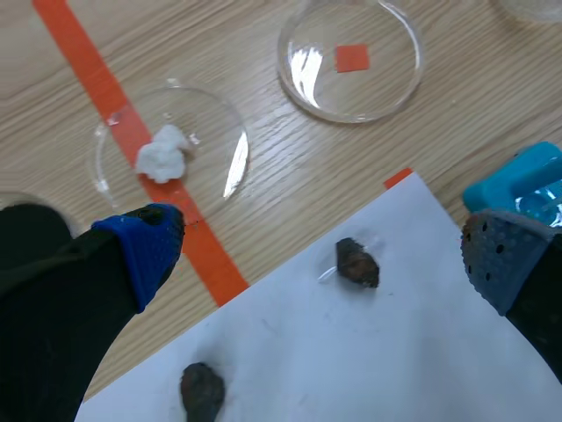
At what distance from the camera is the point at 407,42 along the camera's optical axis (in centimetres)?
22.6

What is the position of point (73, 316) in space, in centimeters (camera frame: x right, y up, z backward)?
(-4.4, -2.1, -7.1)

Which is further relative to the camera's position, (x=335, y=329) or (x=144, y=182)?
(x=144, y=182)

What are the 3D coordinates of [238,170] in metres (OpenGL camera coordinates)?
(-0.027, 0.028, -0.205)

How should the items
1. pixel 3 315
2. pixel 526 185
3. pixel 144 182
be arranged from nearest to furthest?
pixel 3 315
pixel 526 185
pixel 144 182

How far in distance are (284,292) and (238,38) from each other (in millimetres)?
167

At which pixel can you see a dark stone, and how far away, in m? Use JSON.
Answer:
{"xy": [356, 262], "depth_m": 0.172}

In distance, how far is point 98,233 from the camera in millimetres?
84

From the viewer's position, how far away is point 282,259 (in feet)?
0.629

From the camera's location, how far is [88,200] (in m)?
0.201

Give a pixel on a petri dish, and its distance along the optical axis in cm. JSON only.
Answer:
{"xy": [349, 57], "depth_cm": 22.3}

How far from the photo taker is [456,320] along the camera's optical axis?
0.183 m

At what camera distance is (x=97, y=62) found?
0.223 metres

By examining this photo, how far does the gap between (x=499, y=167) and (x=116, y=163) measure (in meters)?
0.229

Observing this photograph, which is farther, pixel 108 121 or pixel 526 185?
pixel 108 121

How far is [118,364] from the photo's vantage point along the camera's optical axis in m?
0.179

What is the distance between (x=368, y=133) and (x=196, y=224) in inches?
4.58

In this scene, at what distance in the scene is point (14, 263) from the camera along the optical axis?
18.8 cm
